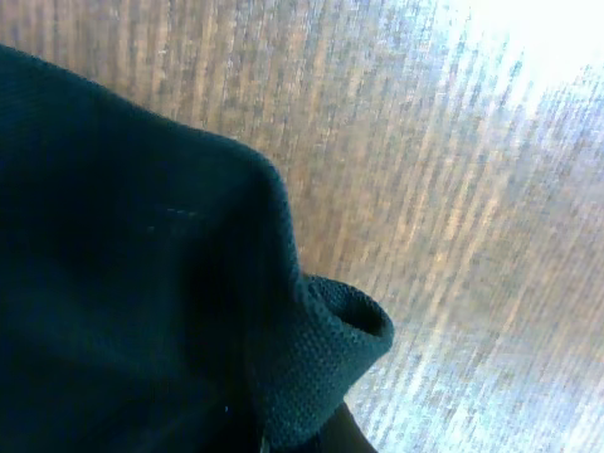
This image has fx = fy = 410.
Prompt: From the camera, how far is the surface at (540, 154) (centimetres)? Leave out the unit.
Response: 8.2

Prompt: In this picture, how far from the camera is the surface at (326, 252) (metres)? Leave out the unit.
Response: 0.087

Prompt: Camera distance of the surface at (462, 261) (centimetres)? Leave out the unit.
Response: 9.0

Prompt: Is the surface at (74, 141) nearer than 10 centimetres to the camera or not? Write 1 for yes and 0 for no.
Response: 1

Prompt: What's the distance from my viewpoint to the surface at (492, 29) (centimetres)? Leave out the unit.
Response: 7.3

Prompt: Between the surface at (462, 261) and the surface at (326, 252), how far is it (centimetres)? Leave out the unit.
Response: 3.0

